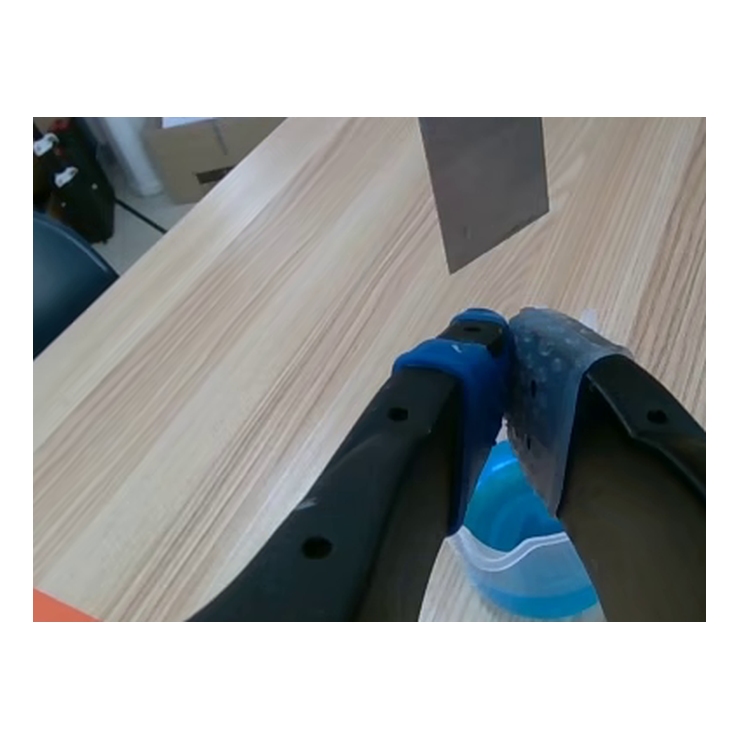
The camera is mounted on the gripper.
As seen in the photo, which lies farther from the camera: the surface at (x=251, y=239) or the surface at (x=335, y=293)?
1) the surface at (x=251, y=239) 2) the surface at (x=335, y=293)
1
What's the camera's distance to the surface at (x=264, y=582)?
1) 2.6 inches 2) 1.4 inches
1
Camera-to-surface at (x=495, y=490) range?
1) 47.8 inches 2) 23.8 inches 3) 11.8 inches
3
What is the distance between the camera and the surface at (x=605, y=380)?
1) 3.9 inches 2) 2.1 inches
1
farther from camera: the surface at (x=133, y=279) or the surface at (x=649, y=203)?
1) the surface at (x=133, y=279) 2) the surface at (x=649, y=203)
1
